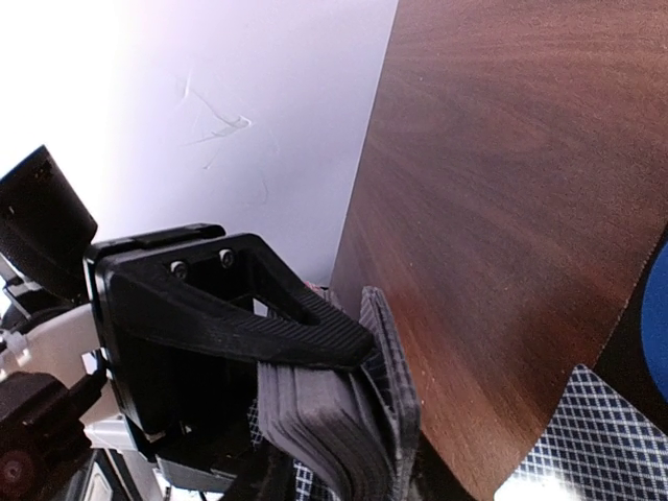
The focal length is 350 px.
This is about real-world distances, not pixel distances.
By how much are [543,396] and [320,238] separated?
39.7 centimetres

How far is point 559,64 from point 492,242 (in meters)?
0.080

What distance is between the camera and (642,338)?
64 mm

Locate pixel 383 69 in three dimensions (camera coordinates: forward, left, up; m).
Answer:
(0.315, -0.043, 0.175)

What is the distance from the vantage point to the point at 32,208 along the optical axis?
4.87 inches

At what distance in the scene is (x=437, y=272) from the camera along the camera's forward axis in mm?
184

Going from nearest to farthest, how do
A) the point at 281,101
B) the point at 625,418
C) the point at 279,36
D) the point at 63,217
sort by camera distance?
the point at 625,418
the point at 63,217
the point at 279,36
the point at 281,101

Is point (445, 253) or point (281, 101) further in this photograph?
point (281, 101)

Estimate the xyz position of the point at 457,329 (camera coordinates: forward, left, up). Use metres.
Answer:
(0.159, -0.056, -0.038)

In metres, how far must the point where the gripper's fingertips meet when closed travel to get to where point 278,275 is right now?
0.058

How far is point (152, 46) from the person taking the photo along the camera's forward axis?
329 mm

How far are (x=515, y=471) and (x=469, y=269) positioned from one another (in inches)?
3.56

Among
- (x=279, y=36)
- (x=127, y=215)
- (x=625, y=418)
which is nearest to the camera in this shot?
(x=625, y=418)

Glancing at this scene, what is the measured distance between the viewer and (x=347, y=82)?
14.96 inches

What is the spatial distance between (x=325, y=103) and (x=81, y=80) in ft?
1.032

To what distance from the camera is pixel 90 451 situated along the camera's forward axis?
0.086m

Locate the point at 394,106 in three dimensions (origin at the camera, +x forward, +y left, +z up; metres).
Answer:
(0.278, -0.046, 0.118)

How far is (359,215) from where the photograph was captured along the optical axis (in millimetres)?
338

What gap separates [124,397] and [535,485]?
149 millimetres

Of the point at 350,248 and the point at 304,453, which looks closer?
the point at 304,453

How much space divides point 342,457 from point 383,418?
0.044 ft

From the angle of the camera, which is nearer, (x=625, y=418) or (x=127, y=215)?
(x=625, y=418)

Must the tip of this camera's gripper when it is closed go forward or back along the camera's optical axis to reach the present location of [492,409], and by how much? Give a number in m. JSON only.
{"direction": "forward", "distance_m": 0.031}

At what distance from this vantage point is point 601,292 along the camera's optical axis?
8.4 centimetres

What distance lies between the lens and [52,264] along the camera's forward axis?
135 millimetres

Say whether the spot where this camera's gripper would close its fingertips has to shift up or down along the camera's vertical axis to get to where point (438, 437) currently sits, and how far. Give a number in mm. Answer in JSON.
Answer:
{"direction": "down", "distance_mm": 40}

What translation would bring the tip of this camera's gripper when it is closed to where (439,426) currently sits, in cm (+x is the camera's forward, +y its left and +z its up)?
(6.4, -4.8, -3.4)
